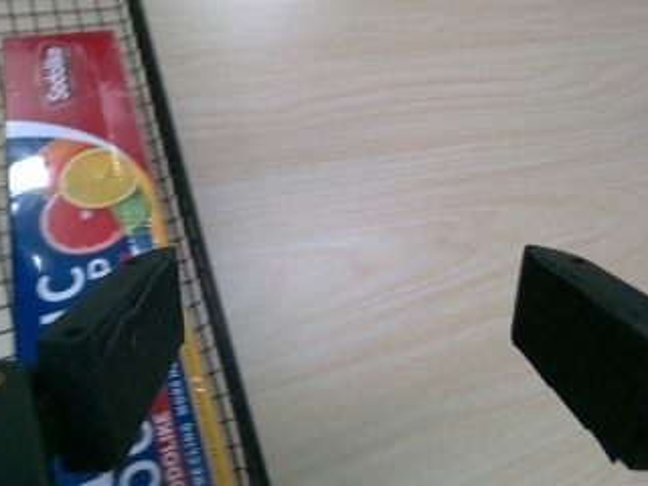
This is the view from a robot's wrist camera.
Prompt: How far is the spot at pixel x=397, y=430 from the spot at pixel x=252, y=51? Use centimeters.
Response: ~26.1 cm

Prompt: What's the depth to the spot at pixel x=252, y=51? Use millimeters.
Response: ~300 mm

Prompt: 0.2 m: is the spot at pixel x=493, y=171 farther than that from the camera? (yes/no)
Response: yes

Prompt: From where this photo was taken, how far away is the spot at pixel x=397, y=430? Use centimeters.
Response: ~25.7 cm

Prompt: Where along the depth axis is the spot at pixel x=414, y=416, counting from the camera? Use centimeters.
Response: ~26.2 cm

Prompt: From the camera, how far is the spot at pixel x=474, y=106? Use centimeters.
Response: ~34.3 cm

